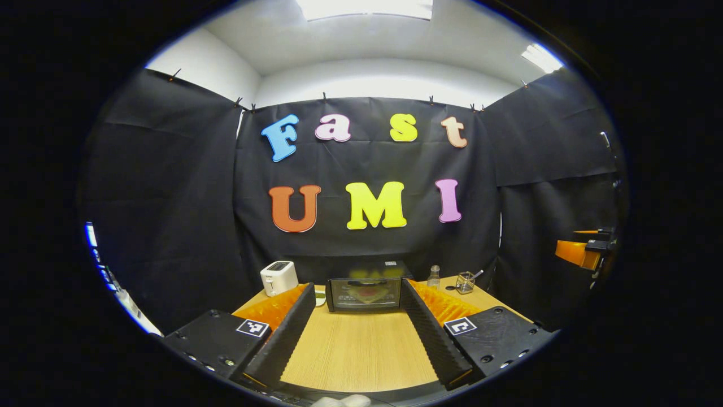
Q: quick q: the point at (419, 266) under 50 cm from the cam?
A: No.
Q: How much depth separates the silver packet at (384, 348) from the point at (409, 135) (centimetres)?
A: No silver packet in view.
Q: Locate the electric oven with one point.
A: (365, 293)
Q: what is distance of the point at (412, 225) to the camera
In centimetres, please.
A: 103.2
